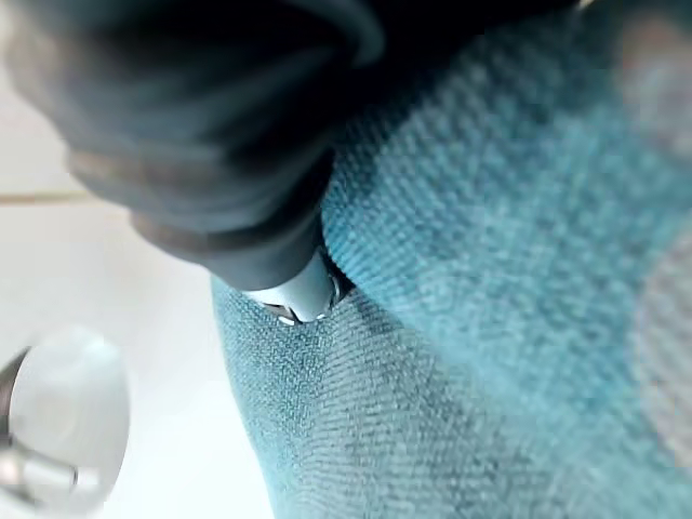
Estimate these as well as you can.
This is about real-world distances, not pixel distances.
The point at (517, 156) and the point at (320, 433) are 119 mm apart.
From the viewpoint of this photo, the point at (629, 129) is 58 mm away.
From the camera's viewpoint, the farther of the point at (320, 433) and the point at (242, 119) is the point at (320, 433).
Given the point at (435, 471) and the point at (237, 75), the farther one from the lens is the point at (435, 471).
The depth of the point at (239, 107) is 62 mm.
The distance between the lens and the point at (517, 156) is 68 mm.
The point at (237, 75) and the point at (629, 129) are 67 mm apart.
